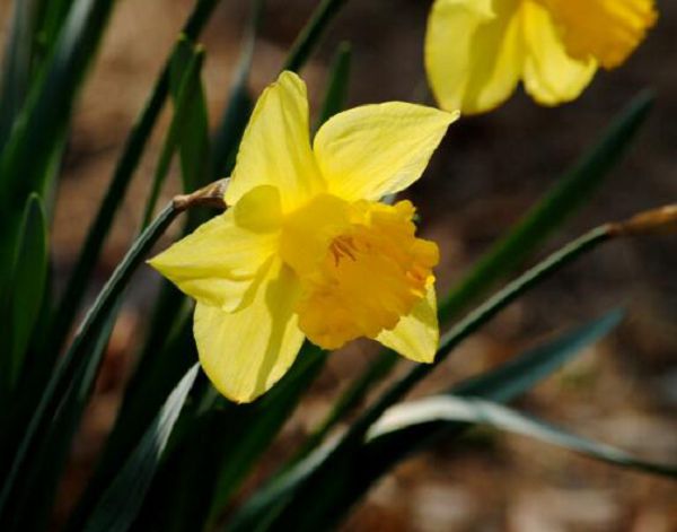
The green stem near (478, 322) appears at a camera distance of 63.5 cm.
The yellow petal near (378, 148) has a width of 2.2 cm.
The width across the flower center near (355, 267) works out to 4.0 cm.
